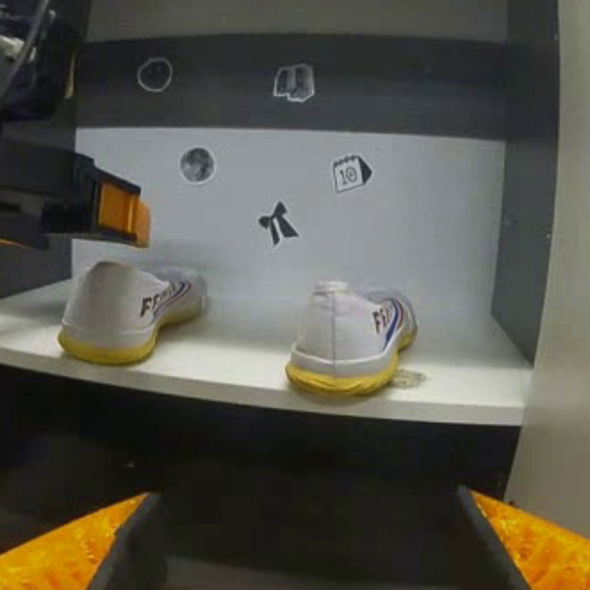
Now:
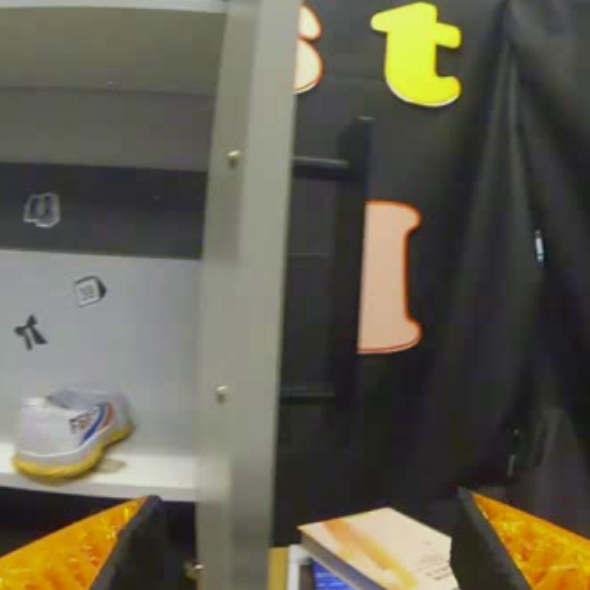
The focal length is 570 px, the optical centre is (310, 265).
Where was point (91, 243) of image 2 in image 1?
[352, 119]
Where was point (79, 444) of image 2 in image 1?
[382, 347]
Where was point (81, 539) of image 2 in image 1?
on the gripper
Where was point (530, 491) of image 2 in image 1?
out of view
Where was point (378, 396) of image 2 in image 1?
out of view
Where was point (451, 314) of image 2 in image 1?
out of view
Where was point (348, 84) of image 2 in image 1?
out of view
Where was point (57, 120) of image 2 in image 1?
out of view
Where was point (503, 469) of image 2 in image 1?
out of view
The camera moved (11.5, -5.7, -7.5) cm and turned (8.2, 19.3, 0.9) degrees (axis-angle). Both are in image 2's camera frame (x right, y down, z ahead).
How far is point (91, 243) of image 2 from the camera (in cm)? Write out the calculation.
Same point in image 1: (352, 119)
Lens distortion: too large to triangulate
Depth ≈ 66.3 cm
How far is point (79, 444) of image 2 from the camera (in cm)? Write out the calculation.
Same point in image 1: (382, 347)
Lens distortion: too large to triangulate
Depth ≈ 41.4 cm
